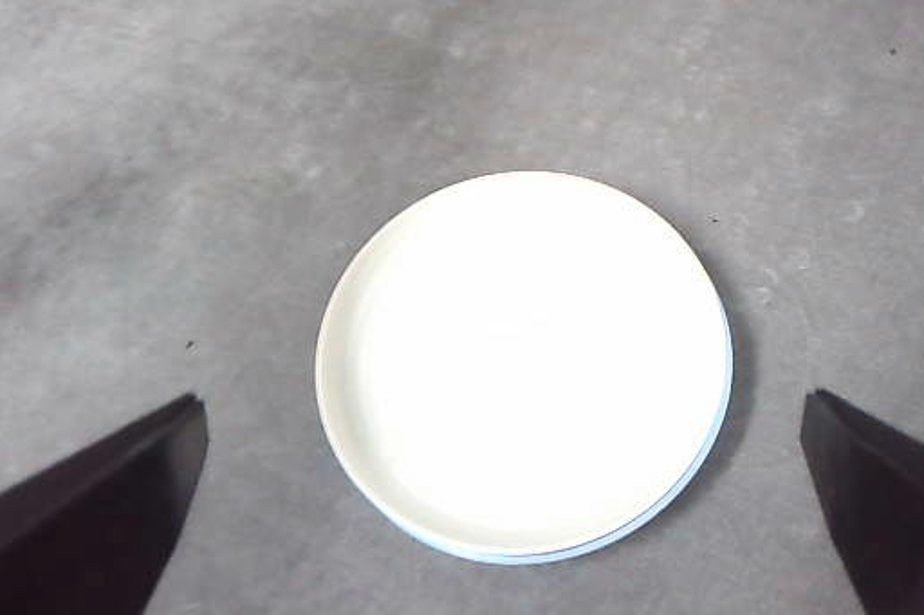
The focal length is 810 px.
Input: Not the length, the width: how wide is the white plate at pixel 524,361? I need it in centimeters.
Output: Approximately 20.2 centimeters.
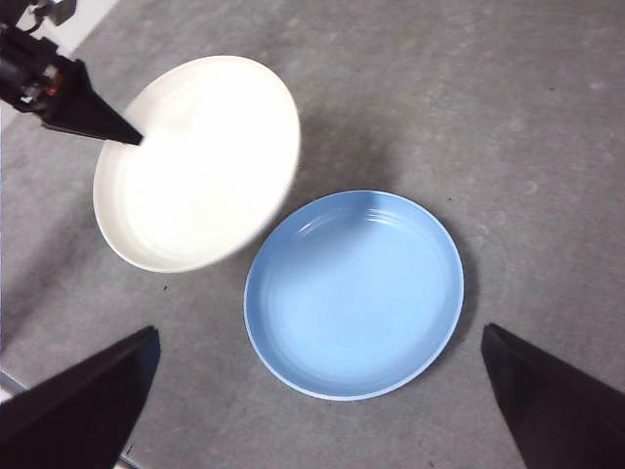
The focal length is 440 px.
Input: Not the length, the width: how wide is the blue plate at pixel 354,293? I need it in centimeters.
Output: Approximately 19.7 centimeters.
